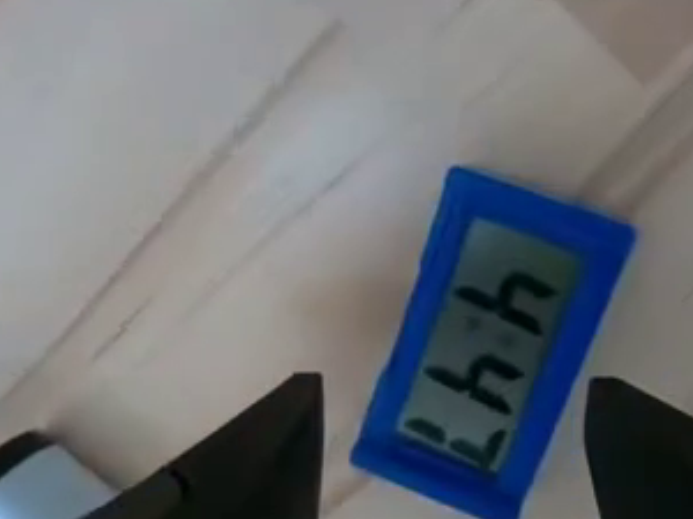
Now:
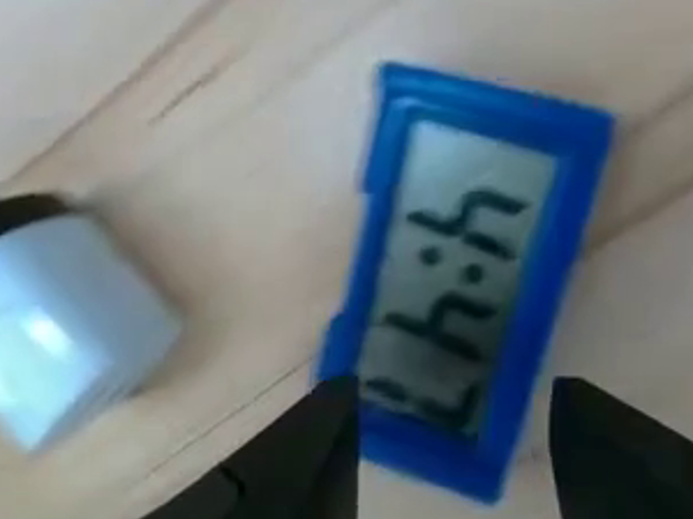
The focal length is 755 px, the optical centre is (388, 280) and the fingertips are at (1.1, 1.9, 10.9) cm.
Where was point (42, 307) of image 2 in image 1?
out of view
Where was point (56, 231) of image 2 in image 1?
[37, 466]
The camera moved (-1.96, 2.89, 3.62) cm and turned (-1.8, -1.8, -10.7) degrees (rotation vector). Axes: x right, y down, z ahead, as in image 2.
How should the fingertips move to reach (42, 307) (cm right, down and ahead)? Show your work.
Match in image 1: out of view, so can't triangulate
Estimated depth ≈ 12.0 cm
Right of the camera = (x − centre x) × depth ÷ focal length = (42 − 388) × 12.0 ÷ 755 = -5.5 cm
Down from the camera = (y − centre y) × depth ÷ focal length = (307 − 280) × 12.0 ÷ 755 = 0.4 cm
Offset = (right, down, depth) − fingertips = (-5.5, 0.4, 12.0) − (1.1, 1.9, 10.9) = (-6.6, -1.5, 1.1) cm
Between the fingers? no
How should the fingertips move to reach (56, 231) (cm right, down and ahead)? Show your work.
Match in image 1: (37, 466)
Lens distortion: small
With the camera's turn undone = (37, 466) rotated by (1.8, 1.8, 10.7) degrees = (42, 374)
Parallax in y = 374 − 231 = 143 px
Pixels from centre = 374 − 280 = 94 px
Depth = (focal length × move down − pixels from centre × move ahead) ÷ parallax = (755 × 2.89 − 94 × 3.62) ÷ 143 = (2181.95 − 340.28) ÷ 143 = 1841.67 ÷ 143 = 12.9 cm
Right of the camera = (x − centre x) × depth ÷ focal length = (56 − 388) × 12.9 ÷ 755 = -5.7 cm
Down from the camera = (y − centre y) × depth ÷ focal length = (231 − 280) × 12.9 ÷ 755 = -0.8 cm
Offset = (right, down, depth) − fingertips = (-5.7, -0.8, 12.9) − (1.1, 1.9, 10.9) = (-6.8, -2.7, 2.0) cm
Between the fingers? no
